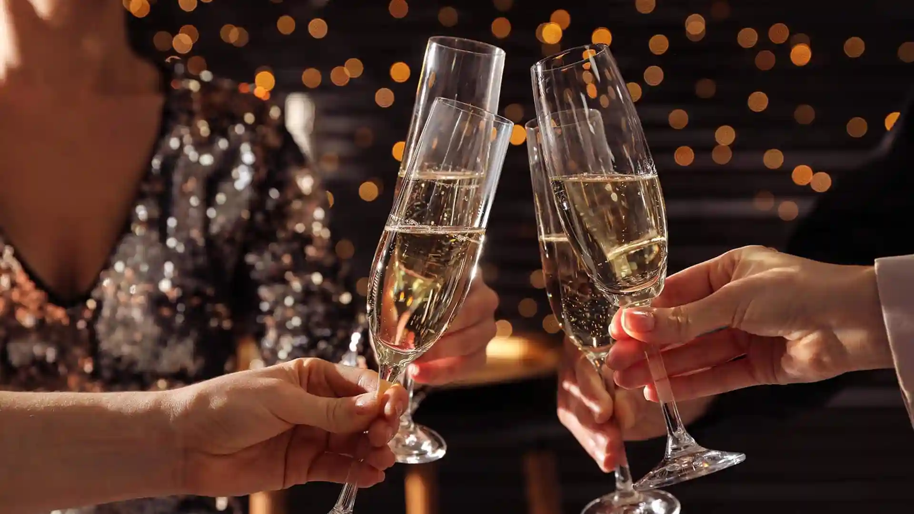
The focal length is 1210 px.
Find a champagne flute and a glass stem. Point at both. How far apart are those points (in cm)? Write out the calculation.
Champagne flute: at (614, 212), depth ≈ 60.0 cm
Glass stem: at (666, 399), depth ≈ 62.6 cm
Offset in the image plane ≈ 10.0 cm
Depth offset = 62.6 - 60.0 = 2.6 cm
Distance = sqrt(offset in the image plane^2 + depth offset^2) = sqrt(10.0^2 + 2.6^2) = 10.3 cm
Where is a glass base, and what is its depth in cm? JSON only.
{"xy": [688, 467], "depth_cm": 60.0}
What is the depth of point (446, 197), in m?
0.592
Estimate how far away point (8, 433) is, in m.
0.612
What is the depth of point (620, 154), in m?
0.607
